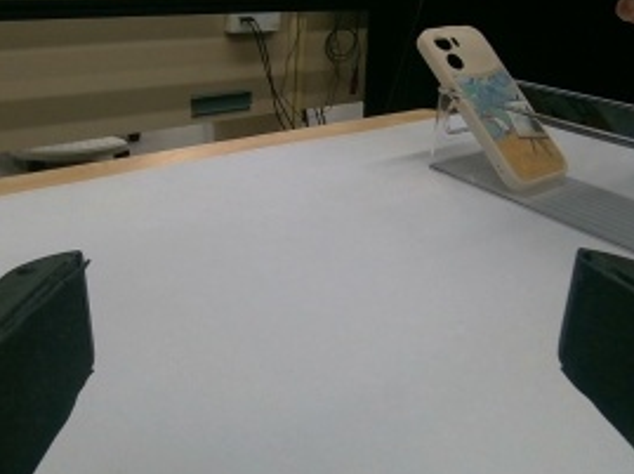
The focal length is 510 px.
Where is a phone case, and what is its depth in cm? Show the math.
Position in the image: (524, 152)
Opposite edges: (440, 27), (542, 183)
Apparent size = √((542 - 440)² + (183 - 27)²) = 186 px
Actual size ≈ 16.9 cm
Distance = focal length · actual size / apparent size = 510 · 16.9 / 186 = 46.3 cm
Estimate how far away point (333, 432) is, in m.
0.20
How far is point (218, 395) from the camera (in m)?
0.22
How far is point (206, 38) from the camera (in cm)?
150.8
